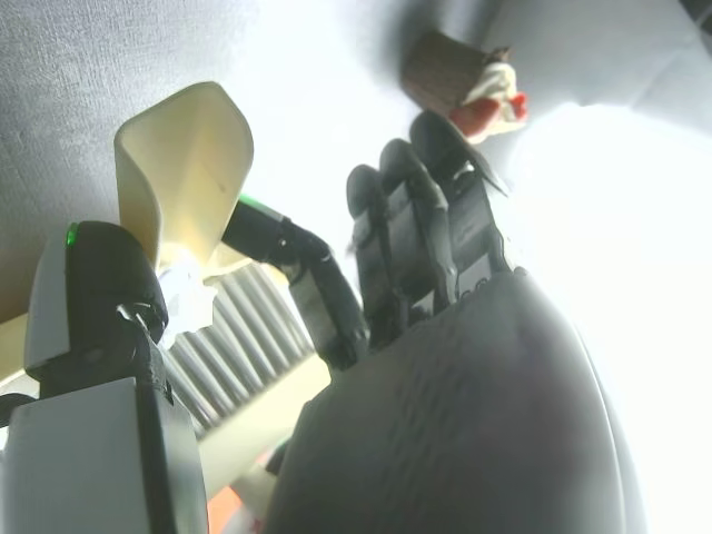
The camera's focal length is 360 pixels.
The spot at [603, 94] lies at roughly 253 mm from the camera.
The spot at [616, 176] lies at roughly 282 mm from the camera.
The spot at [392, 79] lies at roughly 234 mm from the camera.
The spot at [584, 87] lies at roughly 259 mm from the camera.
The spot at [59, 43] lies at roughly 101 mm from the camera.
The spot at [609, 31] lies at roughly 234 mm from the camera.
